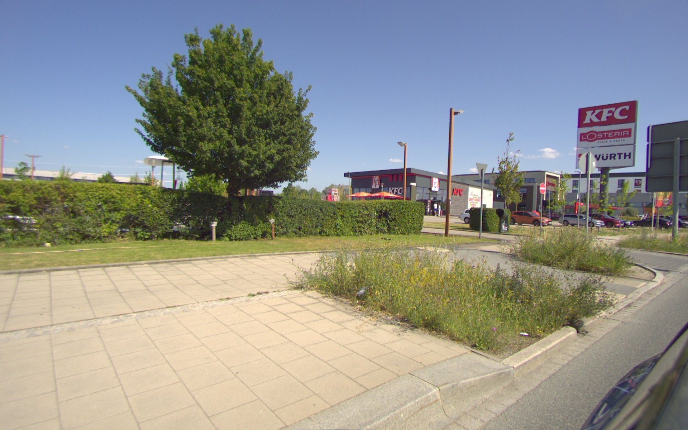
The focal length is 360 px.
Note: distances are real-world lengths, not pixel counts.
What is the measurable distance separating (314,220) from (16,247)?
8.24m

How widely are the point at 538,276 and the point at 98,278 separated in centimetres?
826

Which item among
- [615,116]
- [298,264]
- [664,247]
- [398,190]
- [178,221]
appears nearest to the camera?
[298,264]

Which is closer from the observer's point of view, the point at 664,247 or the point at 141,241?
the point at 141,241

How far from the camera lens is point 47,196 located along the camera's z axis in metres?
8.43

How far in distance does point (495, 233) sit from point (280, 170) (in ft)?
47.8

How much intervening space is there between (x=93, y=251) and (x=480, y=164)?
47.1 ft

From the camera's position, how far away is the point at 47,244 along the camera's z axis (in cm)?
851

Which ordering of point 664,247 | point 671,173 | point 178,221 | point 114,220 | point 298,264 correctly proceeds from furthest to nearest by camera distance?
point 671,173 > point 664,247 > point 178,221 > point 114,220 > point 298,264

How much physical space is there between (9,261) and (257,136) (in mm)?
6039

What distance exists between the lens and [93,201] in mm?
8871

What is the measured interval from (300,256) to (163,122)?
686cm

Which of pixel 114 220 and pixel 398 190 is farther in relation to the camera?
pixel 398 190

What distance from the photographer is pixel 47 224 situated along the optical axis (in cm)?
842

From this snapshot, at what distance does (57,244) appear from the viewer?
8569mm

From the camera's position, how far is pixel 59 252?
706cm

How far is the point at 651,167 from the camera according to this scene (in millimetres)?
19254

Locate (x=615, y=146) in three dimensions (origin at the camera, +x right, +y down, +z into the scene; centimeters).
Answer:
(4643, -1043, 5995)

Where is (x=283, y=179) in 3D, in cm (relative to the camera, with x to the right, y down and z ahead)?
(-189, -102, 1197)

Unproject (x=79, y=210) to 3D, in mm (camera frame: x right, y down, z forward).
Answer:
(-6441, -20, 8805)

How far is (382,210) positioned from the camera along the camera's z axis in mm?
15483

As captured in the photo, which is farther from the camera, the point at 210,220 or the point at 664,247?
the point at 664,247

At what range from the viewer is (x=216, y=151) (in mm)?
9170
